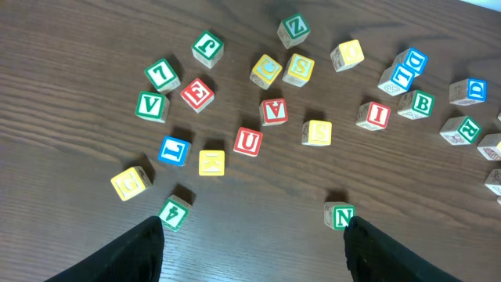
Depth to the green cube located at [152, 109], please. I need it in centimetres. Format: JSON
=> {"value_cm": 30}
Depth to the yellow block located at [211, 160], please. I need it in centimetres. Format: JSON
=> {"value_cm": 31}
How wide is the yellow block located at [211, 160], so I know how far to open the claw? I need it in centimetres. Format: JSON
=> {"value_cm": 3}
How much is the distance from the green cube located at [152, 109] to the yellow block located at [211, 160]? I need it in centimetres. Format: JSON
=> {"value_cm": 9}
